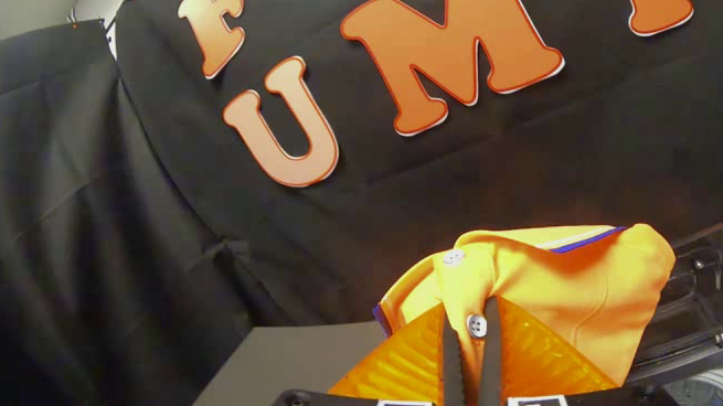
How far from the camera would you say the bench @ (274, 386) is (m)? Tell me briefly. Approximately 0.439 m.
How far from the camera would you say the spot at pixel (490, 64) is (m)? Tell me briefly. Approximately 0.584 m.
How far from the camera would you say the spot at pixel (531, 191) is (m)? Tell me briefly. Approximately 0.683 m.
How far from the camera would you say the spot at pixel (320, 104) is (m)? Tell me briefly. Approximately 0.755 m.
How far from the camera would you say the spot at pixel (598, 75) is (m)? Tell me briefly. Approximately 0.517 m.
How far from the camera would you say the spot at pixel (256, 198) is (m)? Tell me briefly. Approximately 0.967 m.
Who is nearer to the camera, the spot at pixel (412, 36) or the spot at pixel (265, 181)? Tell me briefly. Going with the spot at pixel (412, 36).
